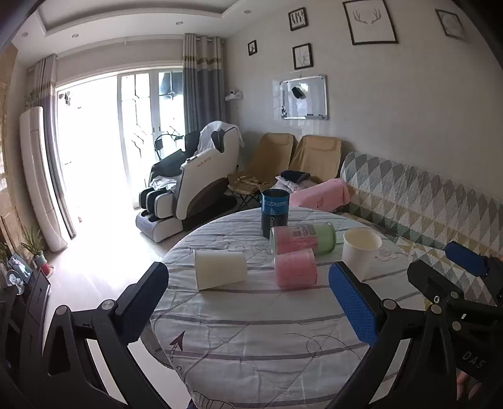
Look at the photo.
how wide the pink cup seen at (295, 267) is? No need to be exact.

7 centimetres

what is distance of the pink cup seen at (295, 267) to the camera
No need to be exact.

29 centimetres

